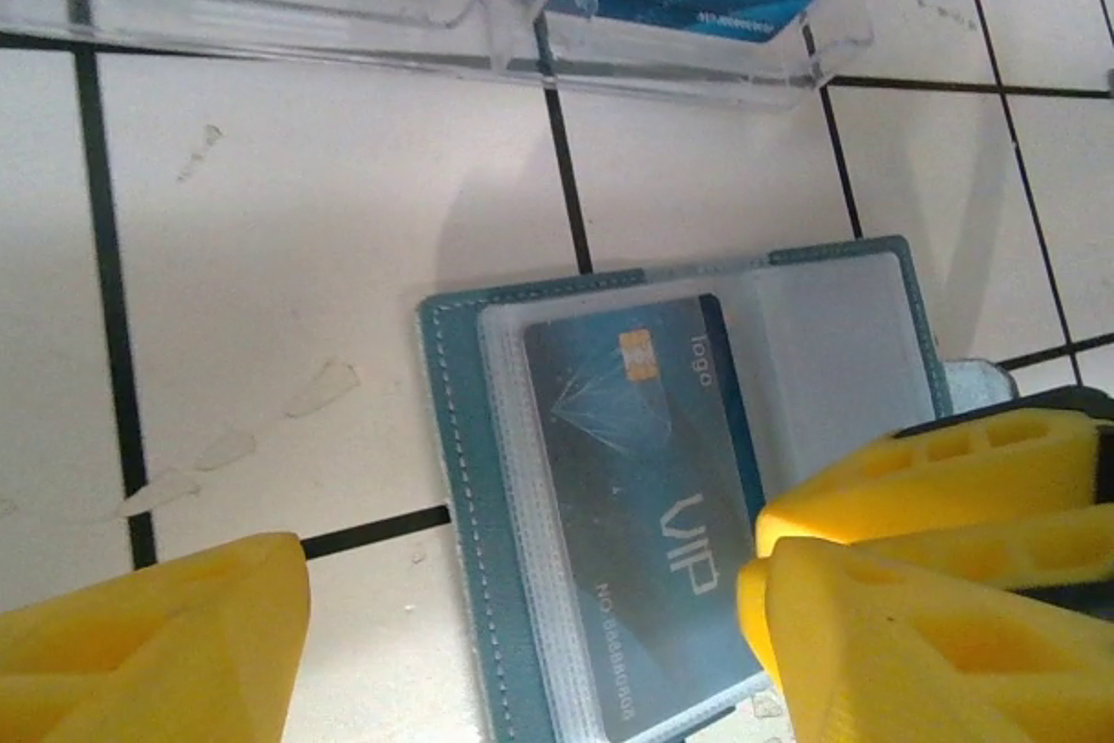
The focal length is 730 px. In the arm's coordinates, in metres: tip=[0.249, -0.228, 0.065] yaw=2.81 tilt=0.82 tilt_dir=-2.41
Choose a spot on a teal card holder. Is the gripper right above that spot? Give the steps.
Teal card holder: pixel (449, 489)
Going straight down, the gripper lands at: (400, 539)
Error right in the picture ≈ 0.008 m
Error up in the picture ≈ 0.010 m
Picture right, in the arm's axes = (cos(yaw), sin(yaw)) = (cos(2.81), sin(2.81)) = (-0.946, 0.326)
Picture up, in the arm's axes = (-sin(yaw), cos(yaw)) = (-0.326, -0.946)
Move = error right × picture right + error up × picture up = 0.008 × (-0.946, 0.326) + 0.010 × (-0.326, -0.946) = (-0.011, -0.007) m
Goal = tip + move = (0.249, -0.228) + (-0.011, -0.007) = (0.238, -0.235) m
Length of the move = √((-0.011)² + (-0.007)²) = 0.013 m
Lined up (within 0.02 m)? 0.013 < 0.02, so yes
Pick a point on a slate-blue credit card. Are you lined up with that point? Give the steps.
Slate-blue credit card: pixel (648, 495)
Going straight down, the gripper lands at: (400, 539)
Error right in the picture ≈ 0.052 m
Error up in the picture ≈ 0.008 m
Picture right, in the arm's axes = (cos(yaw), sin(yaw)) = (cos(2.81), sin(2.81)) = (-0.946, 0.326)
Picture up, in the arm's axes = (-sin(yaw), cos(yaw)) = (-0.326, -0.946)
Move = error right × picture right + error up × picture up = 0.052 × (-0.946, 0.326) + 0.008 × (-0.326, -0.946) = (-0.052, 0.009) m
Goal = tip + move = (0.249, -0.228) + (-0.052, 0.009) = (0.197, -0.219) m
Length of the move = √((-0.052)² + 0.009²) = 0.053 m
Lined up (within 0.02 m)? 0.053 ≥ 0.02, so no
